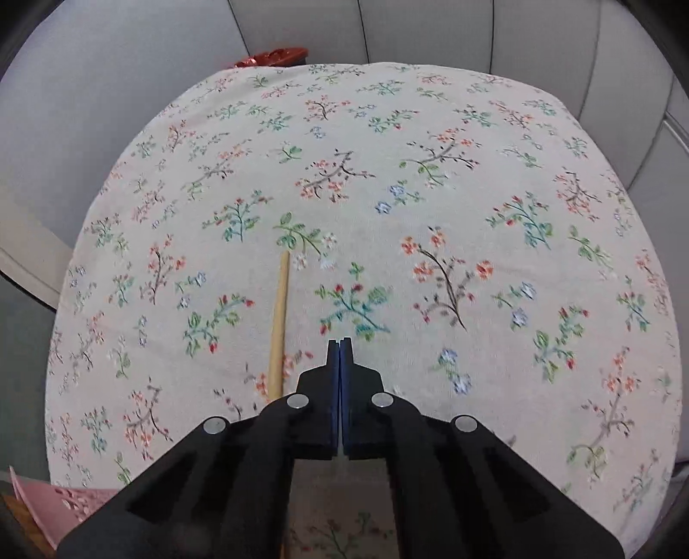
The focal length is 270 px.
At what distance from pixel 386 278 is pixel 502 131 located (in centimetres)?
18.7

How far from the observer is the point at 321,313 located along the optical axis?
0.136 meters

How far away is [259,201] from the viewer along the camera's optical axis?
0.592 ft

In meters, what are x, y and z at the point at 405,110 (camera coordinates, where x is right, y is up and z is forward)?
(0.062, 0.164, 0.206)

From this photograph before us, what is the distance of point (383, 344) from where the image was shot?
123 mm

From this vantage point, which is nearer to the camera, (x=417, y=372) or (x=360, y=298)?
(x=417, y=372)

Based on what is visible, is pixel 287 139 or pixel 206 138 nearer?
pixel 287 139

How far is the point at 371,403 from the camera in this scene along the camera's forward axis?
0.079m

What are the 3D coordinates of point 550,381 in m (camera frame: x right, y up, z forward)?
(0.106, -0.049, 0.095)

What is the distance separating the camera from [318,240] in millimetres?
156

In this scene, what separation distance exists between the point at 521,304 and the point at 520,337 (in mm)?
18

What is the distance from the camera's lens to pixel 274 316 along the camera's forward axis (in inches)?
5.47

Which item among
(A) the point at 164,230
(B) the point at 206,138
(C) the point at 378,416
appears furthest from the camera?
(B) the point at 206,138

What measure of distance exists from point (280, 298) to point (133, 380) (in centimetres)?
12.7

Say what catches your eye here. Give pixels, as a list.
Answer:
- pink perforated holder (51, 507)

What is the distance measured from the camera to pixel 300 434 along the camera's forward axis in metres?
0.067

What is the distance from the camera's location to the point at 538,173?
0.151 meters

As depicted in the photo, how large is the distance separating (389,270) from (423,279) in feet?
0.062
